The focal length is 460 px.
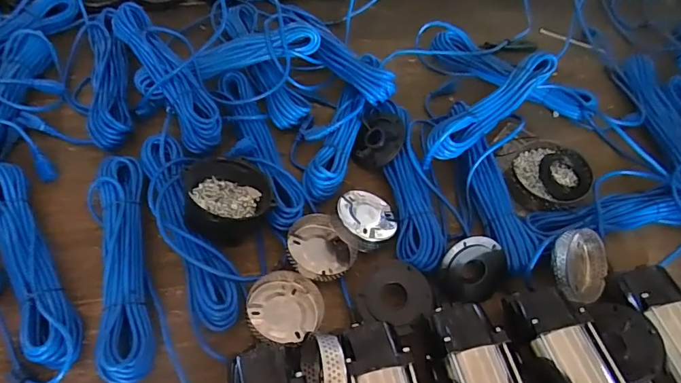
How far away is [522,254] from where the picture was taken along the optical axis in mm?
691

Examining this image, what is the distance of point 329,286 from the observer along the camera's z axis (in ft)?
2.234

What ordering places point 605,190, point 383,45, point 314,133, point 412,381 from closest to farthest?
point 412,381
point 314,133
point 605,190
point 383,45

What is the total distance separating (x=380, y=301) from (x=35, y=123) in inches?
26.75

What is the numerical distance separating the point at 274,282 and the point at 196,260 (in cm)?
11.7

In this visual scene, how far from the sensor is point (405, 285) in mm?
668

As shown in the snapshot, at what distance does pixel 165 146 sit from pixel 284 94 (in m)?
0.236

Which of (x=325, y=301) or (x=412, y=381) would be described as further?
(x=325, y=301)

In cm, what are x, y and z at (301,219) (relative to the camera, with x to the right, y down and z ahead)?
(-6.1, 4.3, 71.5)

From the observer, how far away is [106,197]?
0.698 m

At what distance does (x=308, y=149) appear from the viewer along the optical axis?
83.1cm

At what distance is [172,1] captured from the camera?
1054 millimetres

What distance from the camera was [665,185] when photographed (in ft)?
2.601

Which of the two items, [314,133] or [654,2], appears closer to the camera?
[314,133]

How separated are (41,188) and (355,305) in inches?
22.69

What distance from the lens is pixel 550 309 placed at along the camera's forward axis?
603 mm

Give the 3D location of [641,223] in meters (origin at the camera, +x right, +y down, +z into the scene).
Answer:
(0.524, 0.055, 0.791)

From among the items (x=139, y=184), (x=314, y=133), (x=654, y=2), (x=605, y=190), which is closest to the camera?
(x=139, y=184)

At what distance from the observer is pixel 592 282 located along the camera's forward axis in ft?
2.289

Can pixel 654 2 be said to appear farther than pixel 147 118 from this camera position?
Yes

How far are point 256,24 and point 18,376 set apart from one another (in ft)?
2.476

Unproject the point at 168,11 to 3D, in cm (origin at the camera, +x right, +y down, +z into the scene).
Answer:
(-40.3, -42.4, 107.0)

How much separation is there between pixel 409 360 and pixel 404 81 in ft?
2.093
